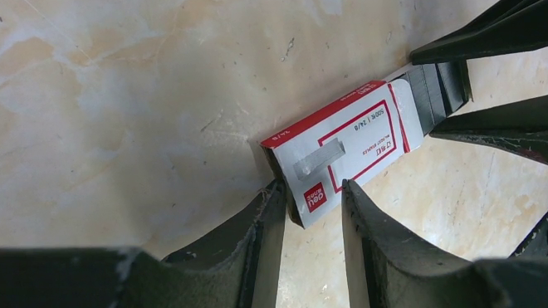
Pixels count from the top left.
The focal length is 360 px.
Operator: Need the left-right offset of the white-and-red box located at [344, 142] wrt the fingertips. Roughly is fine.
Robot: Right 15 mm.
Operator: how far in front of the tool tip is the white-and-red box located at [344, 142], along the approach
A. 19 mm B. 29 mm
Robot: A
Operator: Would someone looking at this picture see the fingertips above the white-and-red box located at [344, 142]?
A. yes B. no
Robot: B
